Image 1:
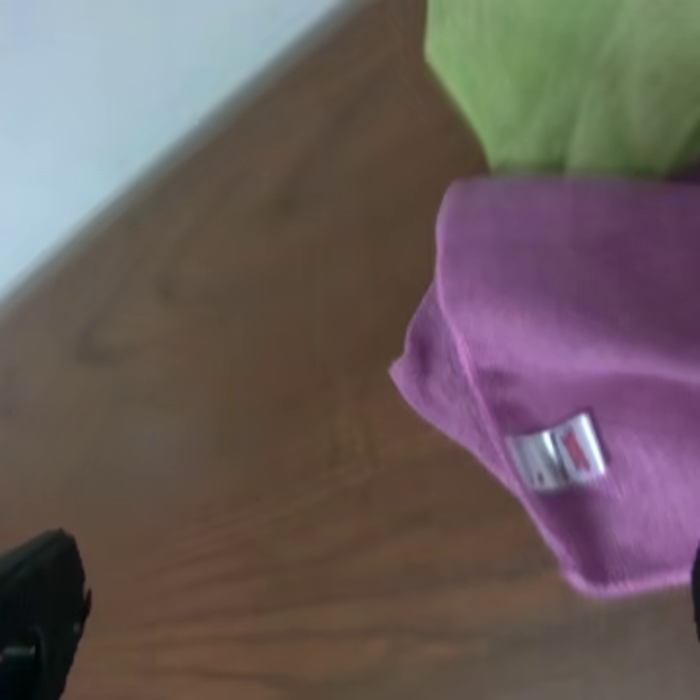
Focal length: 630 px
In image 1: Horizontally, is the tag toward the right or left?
Right.
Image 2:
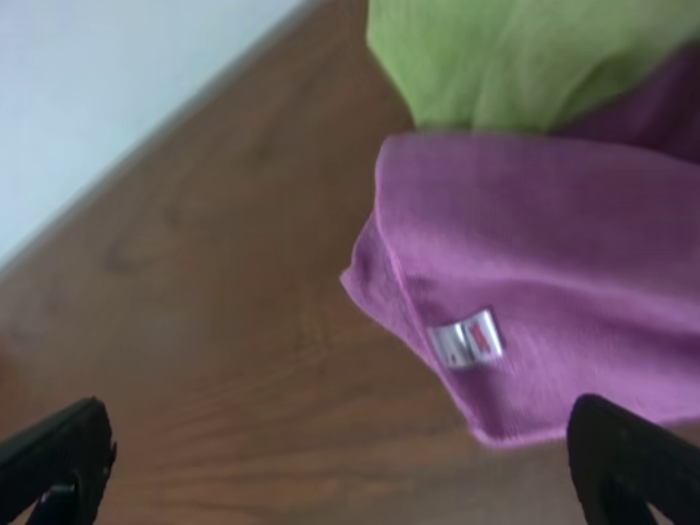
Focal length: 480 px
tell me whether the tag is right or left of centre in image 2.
Right.
